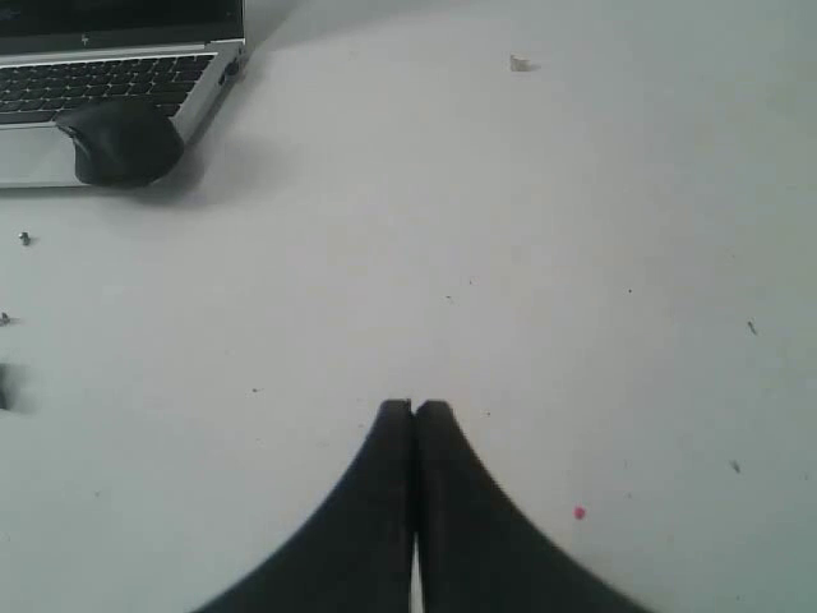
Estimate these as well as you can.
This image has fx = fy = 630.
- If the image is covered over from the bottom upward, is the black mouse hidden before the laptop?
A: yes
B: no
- A
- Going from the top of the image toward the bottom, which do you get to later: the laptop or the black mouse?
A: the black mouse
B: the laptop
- A
